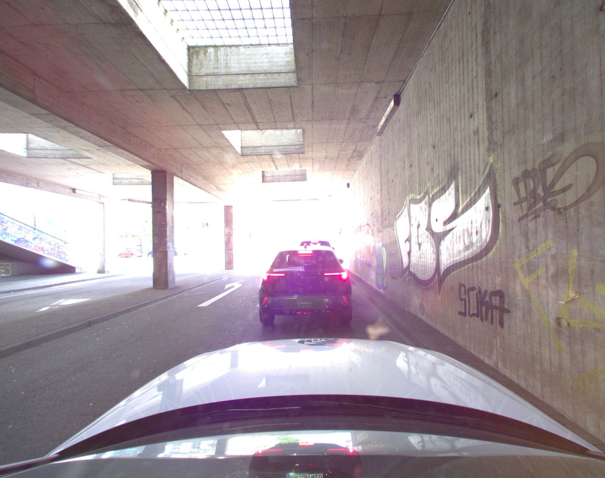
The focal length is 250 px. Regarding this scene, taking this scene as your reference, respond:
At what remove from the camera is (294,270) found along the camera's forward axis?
4445 millimetres

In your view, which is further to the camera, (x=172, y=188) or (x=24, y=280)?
(x=24, y=280)

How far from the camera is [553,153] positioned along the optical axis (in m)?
2.01

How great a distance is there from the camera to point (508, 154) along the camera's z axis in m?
2.48

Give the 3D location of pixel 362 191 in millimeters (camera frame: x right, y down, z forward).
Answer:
(2484, -1896, 9997)

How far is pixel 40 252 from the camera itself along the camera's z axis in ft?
47.1

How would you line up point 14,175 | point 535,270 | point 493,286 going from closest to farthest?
point 535,270 < point 493,286 < point 14,175

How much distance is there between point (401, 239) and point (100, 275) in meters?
17.5

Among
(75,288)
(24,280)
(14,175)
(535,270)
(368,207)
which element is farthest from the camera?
(24,280)

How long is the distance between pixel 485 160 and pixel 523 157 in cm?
56

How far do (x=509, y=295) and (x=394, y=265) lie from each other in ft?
12.3

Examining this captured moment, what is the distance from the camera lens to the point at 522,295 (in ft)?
7.60

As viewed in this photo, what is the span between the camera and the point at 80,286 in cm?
1164

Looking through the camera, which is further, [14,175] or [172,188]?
[14,175]

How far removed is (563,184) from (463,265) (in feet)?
5.06

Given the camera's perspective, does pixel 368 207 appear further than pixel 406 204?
Yes

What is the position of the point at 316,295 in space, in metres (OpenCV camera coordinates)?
(0.27, 0.97, 4.31)

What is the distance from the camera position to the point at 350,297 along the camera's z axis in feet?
14.5

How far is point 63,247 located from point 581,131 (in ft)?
70.5

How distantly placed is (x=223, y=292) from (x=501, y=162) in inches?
316

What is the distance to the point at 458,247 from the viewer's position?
339 centimetres

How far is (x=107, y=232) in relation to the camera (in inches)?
651

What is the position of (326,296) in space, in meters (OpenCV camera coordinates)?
(0.45, 1.04, 4.46)
